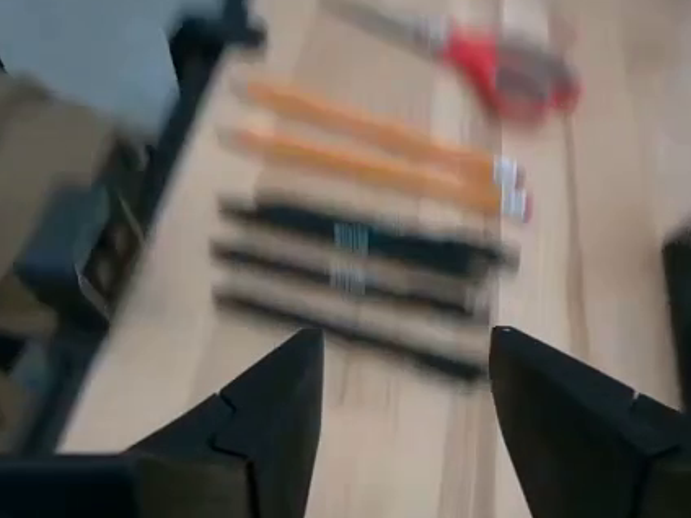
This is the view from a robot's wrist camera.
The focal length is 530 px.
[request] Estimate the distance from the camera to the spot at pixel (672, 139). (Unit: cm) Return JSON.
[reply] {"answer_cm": 34.6}
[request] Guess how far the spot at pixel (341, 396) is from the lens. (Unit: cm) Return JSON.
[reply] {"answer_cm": 24.0}
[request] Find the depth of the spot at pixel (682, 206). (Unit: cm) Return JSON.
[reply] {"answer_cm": 31.8}
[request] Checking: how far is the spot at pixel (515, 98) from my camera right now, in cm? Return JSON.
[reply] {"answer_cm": 33.7}
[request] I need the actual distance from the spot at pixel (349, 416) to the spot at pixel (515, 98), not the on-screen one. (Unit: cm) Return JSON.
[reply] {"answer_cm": 22.9}
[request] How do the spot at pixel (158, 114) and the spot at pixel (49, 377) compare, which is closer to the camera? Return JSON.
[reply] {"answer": "spot at pixel (49, 377)"}
